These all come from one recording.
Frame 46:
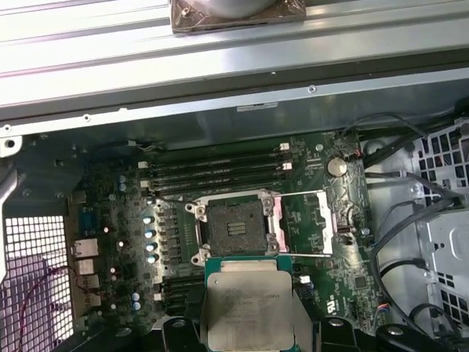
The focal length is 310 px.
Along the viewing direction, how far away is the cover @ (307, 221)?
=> 32.9cm
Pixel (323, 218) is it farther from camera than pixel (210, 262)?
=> yep
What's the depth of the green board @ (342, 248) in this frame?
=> 32.6cm
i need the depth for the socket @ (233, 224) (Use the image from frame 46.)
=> 32.7cm
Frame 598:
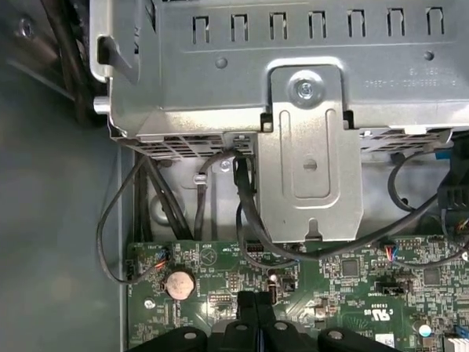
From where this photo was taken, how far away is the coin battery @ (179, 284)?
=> 21.9cm
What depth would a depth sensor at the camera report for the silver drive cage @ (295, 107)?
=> 14.9cm
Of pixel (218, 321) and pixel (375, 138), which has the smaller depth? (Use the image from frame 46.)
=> pixel (218, 321)
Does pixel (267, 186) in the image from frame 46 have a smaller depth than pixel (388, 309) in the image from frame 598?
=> nope
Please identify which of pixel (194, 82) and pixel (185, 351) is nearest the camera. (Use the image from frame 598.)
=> pixel (185, 351)
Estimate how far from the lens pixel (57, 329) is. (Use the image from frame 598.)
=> 14.0cm
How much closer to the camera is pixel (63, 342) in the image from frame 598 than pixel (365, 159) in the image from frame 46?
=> 19.8cm
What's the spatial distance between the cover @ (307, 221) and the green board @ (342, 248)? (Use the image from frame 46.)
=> 4.7cm
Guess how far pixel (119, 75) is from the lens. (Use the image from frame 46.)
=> 36.8cm
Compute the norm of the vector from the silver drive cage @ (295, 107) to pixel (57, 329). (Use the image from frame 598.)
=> 15.2cm
